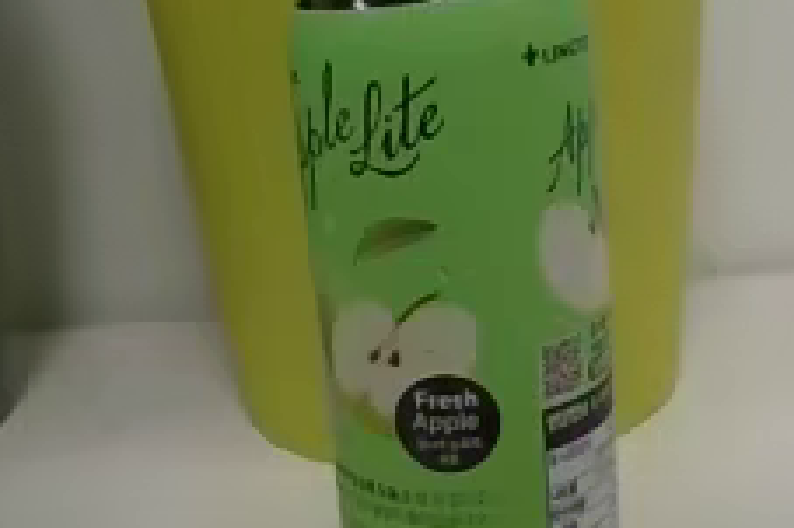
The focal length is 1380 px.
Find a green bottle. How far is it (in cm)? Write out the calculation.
Position in the image: (445, 92)
Opposite edges: (314, 253), (603, 227)
Apparent span = √((603 − 314)² + (253 − 227)²) = 290 px
Actual span ≈ 5.9 cm
Distance = focal length × actual span ÷ apparent span = 1380 × 5.9 ÷ 290 = 28.1 cm
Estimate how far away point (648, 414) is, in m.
0.463
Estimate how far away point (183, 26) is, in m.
0.422
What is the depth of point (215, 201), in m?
0.452
